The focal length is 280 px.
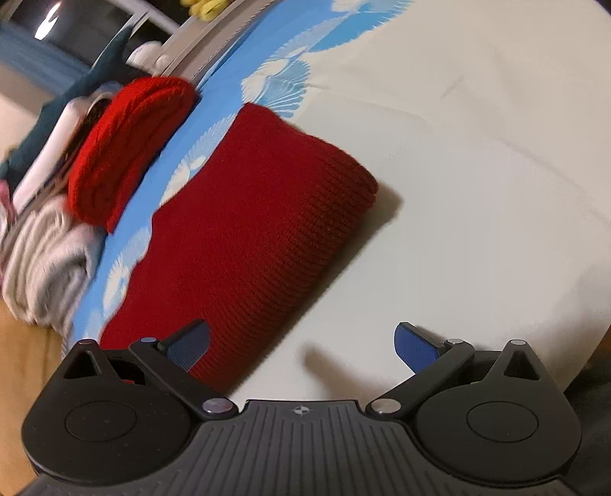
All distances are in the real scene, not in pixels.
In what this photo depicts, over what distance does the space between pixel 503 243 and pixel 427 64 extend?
0.20m

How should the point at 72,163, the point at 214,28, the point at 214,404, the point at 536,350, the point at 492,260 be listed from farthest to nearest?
1. the point at 214,28
2. the point at 72,163
3. the point at 492,260
4. the point at 536,350
5. the point at 214,404

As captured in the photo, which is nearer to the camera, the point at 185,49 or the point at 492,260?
the point at 492,260

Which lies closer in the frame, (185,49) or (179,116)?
(179,116)

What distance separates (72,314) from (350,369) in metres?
1.20

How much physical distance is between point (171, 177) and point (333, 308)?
0.56 meters

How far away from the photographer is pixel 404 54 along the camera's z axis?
0.24 meters

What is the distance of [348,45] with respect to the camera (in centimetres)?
32.6

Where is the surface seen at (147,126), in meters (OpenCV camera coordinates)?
(-0.470, -0.395, 0.711)

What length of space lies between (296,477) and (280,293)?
153 mm

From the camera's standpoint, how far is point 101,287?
0.69 meters

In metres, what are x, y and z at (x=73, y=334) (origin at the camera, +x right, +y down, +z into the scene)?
(-0.907, 0.307, 0.830)

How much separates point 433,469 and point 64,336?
4.650 feet

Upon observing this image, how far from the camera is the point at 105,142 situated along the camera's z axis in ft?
2.13

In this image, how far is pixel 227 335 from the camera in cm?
19.6

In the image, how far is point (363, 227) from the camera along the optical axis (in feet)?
0.65

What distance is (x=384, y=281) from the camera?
174 millimetres

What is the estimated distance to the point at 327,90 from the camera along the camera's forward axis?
304mm

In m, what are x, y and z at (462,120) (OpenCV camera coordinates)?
(0.122, -0.103, 0.175)

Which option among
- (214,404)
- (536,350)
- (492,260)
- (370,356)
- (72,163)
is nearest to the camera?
(214,404)

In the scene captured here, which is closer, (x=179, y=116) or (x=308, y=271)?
(x=308, y=271)

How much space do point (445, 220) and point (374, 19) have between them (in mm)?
381

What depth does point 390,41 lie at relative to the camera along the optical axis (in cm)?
27.1
